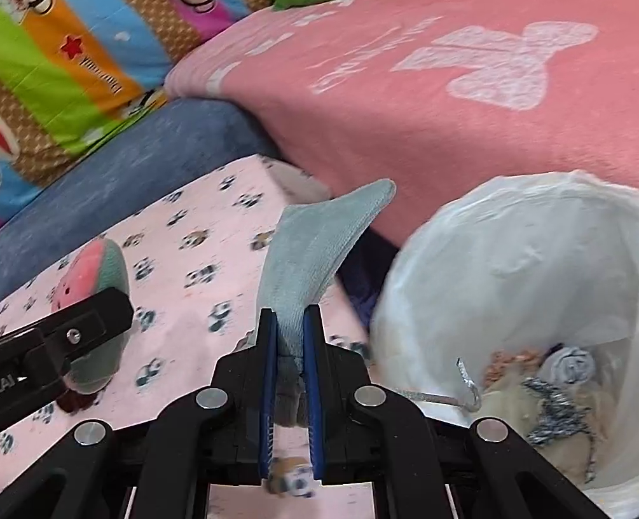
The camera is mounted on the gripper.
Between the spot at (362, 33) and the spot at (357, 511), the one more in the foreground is the spot at (357, 511).
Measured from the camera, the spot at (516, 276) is 34 cm away.
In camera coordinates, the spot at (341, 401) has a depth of 8 cm.
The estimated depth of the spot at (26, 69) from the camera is 69 cm.
